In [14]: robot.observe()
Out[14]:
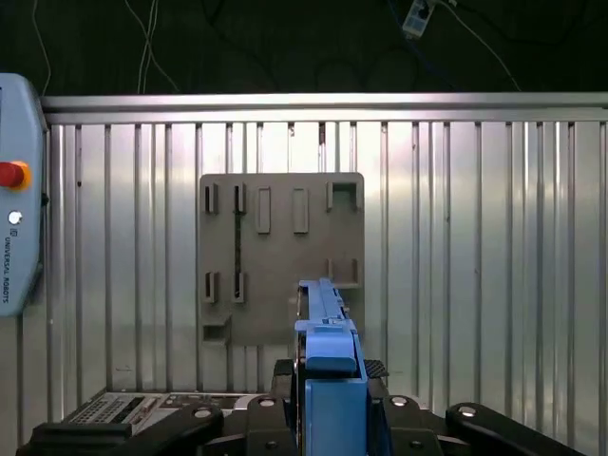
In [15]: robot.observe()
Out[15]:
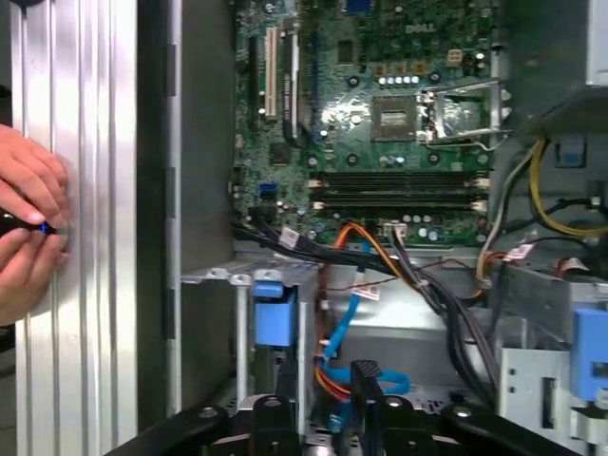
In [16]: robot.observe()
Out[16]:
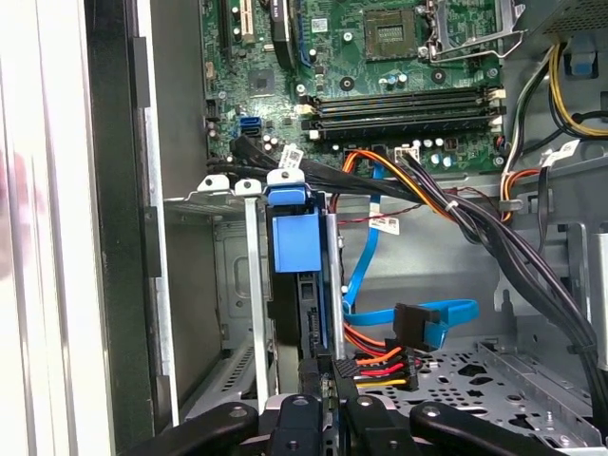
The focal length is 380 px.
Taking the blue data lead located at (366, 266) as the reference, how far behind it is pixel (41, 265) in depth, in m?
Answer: 0.089 m
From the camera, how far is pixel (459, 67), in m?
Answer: 0.308 m
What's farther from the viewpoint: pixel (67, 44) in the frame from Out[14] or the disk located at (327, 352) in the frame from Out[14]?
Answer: Pixel (67, 44) in the frame from Out[14]
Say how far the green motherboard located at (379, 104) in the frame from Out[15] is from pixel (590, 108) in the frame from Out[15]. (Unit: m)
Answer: 0.168 m
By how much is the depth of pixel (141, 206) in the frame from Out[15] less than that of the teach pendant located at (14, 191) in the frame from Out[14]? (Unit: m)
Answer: 0.219 m
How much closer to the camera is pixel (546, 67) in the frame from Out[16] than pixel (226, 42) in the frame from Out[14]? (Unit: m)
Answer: 1.025 m
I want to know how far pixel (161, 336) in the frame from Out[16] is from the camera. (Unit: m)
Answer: 0.169 m
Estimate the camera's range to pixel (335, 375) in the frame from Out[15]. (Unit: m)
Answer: 0.285 m
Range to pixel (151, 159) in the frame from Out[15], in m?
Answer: 0.231 m
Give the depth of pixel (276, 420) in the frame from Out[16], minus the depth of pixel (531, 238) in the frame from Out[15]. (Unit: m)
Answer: -0.229 m
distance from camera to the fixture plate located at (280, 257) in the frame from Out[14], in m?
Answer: 0.478 m
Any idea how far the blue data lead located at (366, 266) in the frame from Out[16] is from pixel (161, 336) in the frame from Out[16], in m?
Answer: 0.145 m
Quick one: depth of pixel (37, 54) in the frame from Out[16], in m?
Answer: 0.350 m
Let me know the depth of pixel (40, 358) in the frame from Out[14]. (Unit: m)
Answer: 0.494 m
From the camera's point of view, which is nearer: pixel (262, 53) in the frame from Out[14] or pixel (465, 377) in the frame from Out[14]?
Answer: Pixel (465, 377) in the frame from Out[14]
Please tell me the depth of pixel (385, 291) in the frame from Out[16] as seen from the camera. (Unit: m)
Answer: 0.330 m
